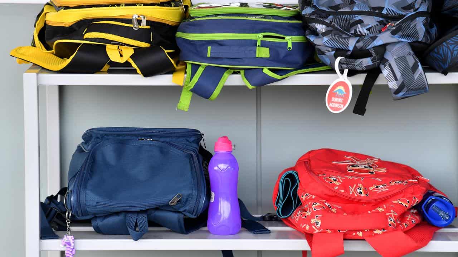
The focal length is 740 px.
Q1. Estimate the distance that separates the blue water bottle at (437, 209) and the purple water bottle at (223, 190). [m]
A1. 0.46 metres.

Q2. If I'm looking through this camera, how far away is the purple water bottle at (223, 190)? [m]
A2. 1.57 metres.

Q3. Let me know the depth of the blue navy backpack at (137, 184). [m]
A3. 1.54 metres.

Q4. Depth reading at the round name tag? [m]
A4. 1.48 metres.

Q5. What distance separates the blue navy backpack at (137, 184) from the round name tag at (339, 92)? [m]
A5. 0.46 metres.

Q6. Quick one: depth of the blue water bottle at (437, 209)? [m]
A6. 1.57 metres.

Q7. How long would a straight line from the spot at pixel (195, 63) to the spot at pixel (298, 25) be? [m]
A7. 0.23 metres.

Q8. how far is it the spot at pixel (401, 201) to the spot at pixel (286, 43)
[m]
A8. 0.41 metres.

